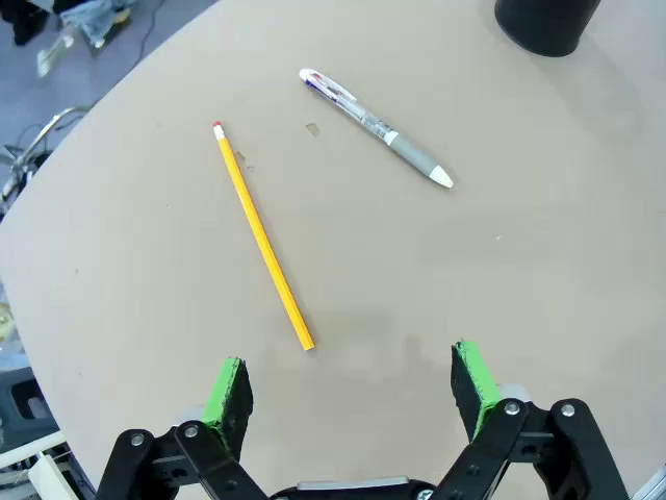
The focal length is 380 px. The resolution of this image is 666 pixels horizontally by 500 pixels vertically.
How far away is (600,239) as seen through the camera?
223 mm

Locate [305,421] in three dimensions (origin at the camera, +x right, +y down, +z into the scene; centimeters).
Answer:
(-1.9, 11.6, 24.5)

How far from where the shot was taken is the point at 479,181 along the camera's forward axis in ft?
0.799

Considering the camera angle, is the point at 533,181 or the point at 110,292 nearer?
the point at 533,181

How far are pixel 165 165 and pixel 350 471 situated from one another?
10.91 inches

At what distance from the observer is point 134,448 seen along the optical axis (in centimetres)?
8.3

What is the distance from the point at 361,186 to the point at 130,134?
0.713 feet

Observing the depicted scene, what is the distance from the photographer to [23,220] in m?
0.317

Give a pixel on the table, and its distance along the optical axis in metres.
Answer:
(500, 271), 0.235 metres

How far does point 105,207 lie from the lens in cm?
29.4

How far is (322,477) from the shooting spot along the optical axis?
0.238 metres

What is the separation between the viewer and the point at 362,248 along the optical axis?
0.828 feet

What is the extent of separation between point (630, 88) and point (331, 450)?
38.1 cm

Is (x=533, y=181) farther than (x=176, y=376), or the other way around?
(x=176, y=376)

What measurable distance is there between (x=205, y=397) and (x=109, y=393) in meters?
0.101

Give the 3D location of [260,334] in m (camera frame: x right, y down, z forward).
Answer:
(-0.050, 0.056, 0.258)

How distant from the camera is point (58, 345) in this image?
29.0 cm

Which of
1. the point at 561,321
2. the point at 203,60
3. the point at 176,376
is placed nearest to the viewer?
the point at 561,321
